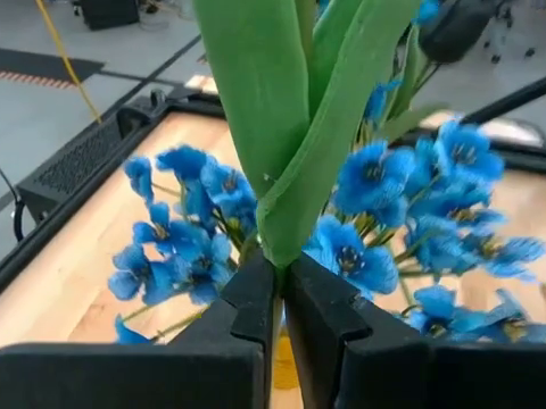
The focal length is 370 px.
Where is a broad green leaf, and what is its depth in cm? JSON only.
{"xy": [249, 27], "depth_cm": 7.8}
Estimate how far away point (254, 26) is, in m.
0.078
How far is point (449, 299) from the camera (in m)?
0.135
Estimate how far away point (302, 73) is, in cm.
8.5
